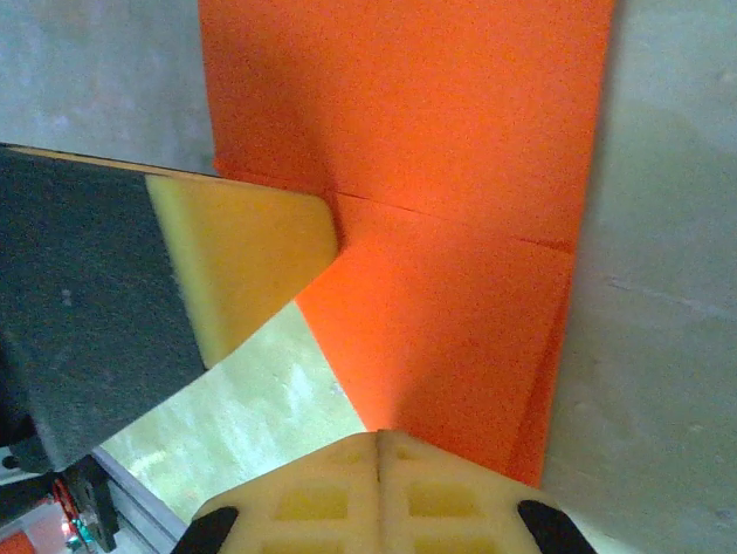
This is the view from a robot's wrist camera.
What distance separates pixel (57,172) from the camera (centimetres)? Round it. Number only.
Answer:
7
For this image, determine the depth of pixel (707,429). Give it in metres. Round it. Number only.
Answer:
0.07
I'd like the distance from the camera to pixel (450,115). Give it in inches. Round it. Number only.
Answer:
3
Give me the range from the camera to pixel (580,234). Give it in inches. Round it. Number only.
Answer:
3
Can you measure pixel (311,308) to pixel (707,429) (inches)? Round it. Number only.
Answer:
3
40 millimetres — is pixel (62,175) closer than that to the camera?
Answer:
no
